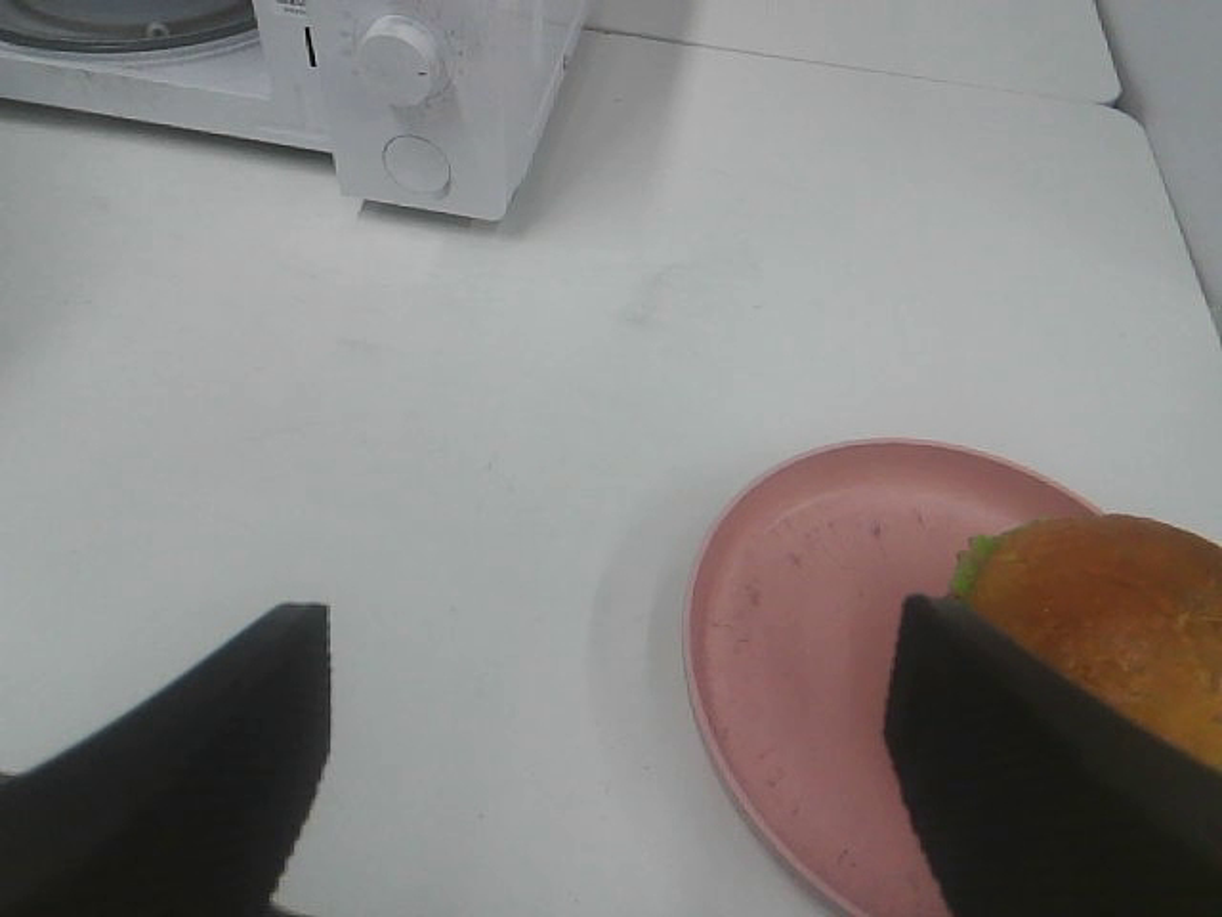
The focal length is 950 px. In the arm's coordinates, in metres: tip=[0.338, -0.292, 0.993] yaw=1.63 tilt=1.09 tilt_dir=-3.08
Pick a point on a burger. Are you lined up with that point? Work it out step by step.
Burger: pixel (1127, 619)
Going straight down, the gripper lands: below the image
Gap right in the image ~ 0.153 m
Gap up in the image ~ 0.085 m
Image right, in the arm's axes = (cos(yaw), sin(yaw)) = (cos(1.63), sin(1.63)) = (-0.059, 0.998)
Image up, in the arm's axes = (-sin(yaw), cos(yaw)) = (-0.998, -0.059)
Move = gap right * image right + gap up * image up = 0.153 * (-0.059, 0.998) + 0.085 * (-0.998, -0.059) = (-0.094, 0.148) m
New position = tip + move = (0.338, -0.292) + (-0.094, 0.148) = (0.244, -0.144) m
Length of the move = sqrt((-0.094)**2 + 0.148**2) = 0.175 m
Lined up (within 0.02 m)? 0.175 >= 0.02, so no
